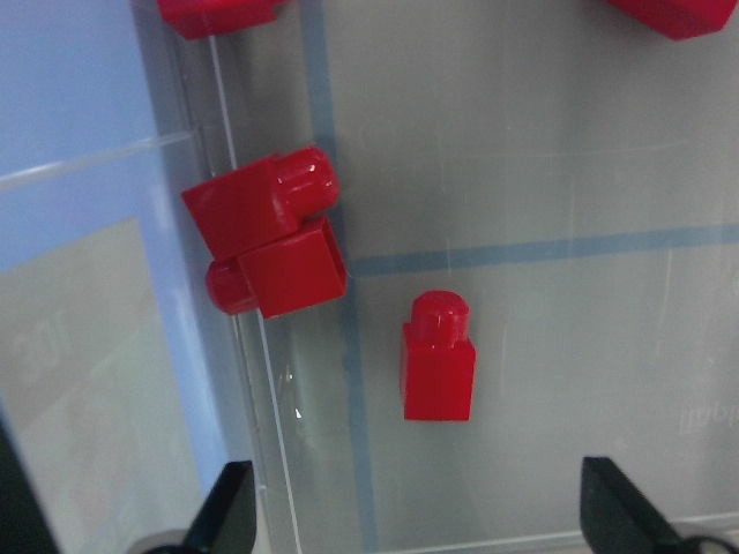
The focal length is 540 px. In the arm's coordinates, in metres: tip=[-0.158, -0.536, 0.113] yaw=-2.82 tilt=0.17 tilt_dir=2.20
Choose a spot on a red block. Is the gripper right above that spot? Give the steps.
Red block: pixel (437, 362)
Going straight down, the gripper lands at: (386, 330)
Gap right in the picture ≈ 0.020 m
Gap up in the picture ≈ -0.003 m
Picture right, in the arm's axes = (cos(yaw), sin(yaw)) = (cos(-2.82), sin(-2.82)) = (-0.949, -0.316)
Picture up, in the arm's axes = (-sin(yaw), cos(yaw)) = (0.316, -0.949)
Move = gap right · picture right + gap up · picture up = 0.020 · (-0.949, -0.316) + (-0.003) · (0.316, -0.949) = (-0.020, -0.003) m
Target = tip + move = (-0.158, -0.536) + (-0.020, -0.003) = (-0.178, -0.539) m
Length of the move = √((-0.020)² + (-0.003)²) = 0.02022 m
Lined up (within 0.02 m)? 0.02022 ≥ 0.02, so no
